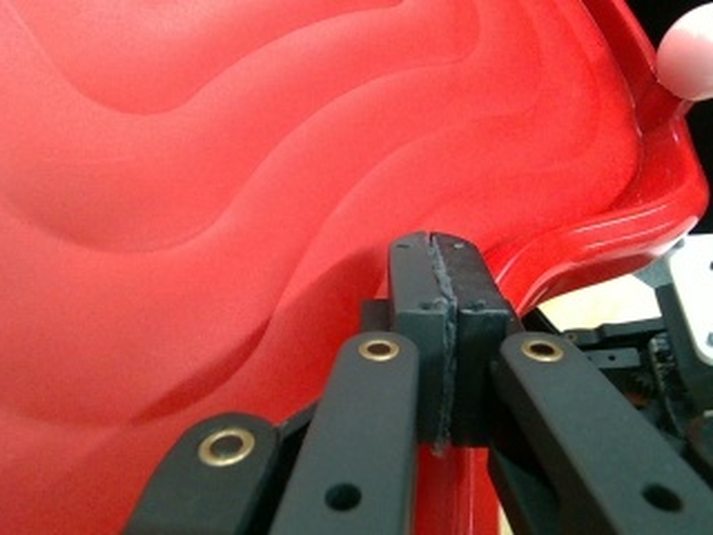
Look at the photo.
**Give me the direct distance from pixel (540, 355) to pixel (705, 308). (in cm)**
13.9

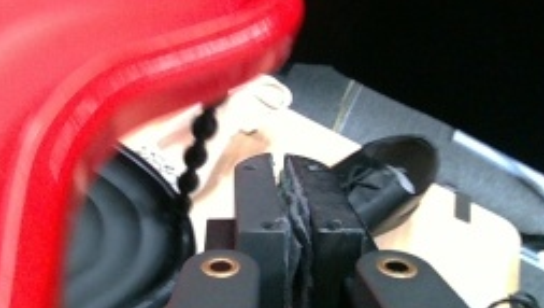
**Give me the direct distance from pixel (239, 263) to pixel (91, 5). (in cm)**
11.3

